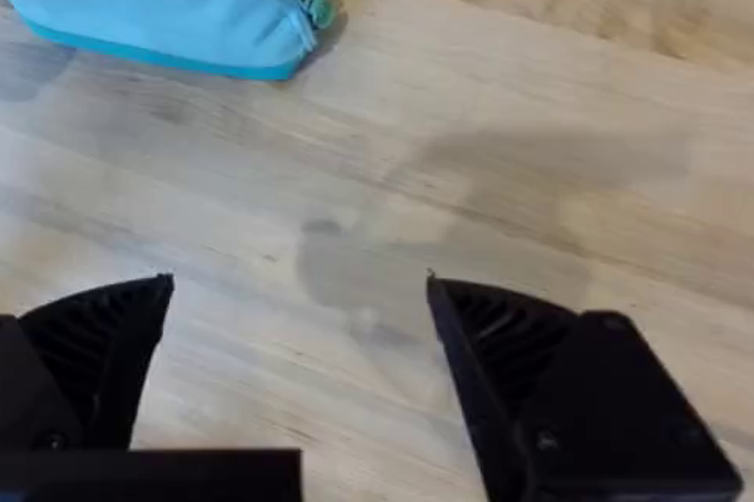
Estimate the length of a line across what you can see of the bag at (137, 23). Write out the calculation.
Actual span ~ 20.4 cm
Opposite edges: (28, 23), (328, 23)
Apparent span = 328 - 28 = 300 px
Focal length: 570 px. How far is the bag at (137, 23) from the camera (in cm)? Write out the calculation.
Depth = focal length * actual span / apparent span = 570 * 20.4 / 300 = 38.8 cm
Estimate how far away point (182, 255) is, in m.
0.45
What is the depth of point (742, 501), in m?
0.38
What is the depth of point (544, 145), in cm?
38.2
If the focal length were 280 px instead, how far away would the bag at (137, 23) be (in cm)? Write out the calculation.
Depth = focal length * actual span / apparent span = 280 * 20.4 / 300 = 19.0 cm
